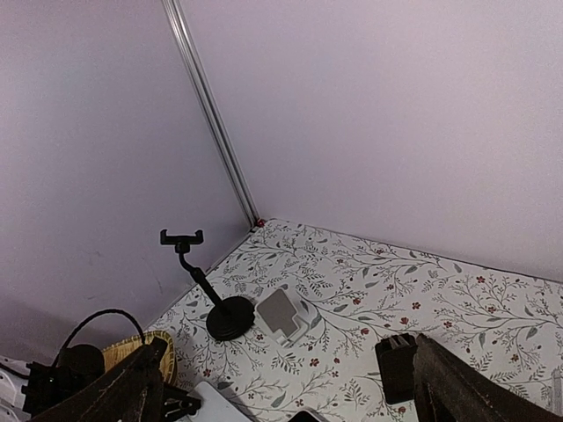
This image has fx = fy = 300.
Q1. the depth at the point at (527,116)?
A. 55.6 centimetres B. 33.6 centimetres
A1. B

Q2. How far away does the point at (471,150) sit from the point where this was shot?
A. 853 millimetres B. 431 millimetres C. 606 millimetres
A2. B

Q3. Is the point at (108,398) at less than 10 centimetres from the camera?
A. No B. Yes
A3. B

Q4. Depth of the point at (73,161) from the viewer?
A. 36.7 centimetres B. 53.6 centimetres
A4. B

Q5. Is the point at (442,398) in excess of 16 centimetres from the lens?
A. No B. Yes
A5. A

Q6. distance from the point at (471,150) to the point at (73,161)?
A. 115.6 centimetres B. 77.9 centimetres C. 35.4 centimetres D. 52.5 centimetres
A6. B

